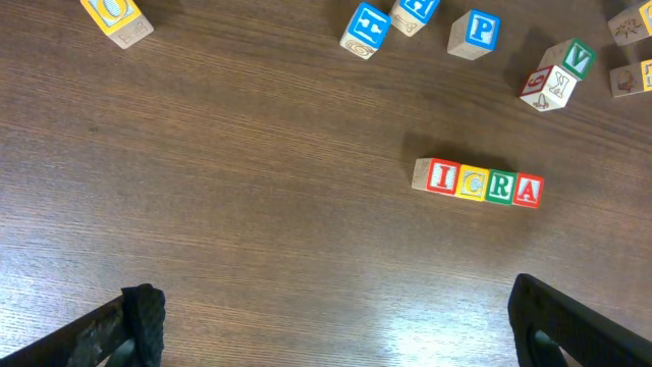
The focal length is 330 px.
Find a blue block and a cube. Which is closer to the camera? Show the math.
Blue block: pixel (483, 29), depth ≈ 29.7 cm
Cube: pixel (116, 14), depth ≈ 24.0 cm
Comparison: 24.0 < 29.7
Closer to the camera: cube
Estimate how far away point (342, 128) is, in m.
0.308
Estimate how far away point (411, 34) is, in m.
0.310
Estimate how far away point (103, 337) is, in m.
0.070
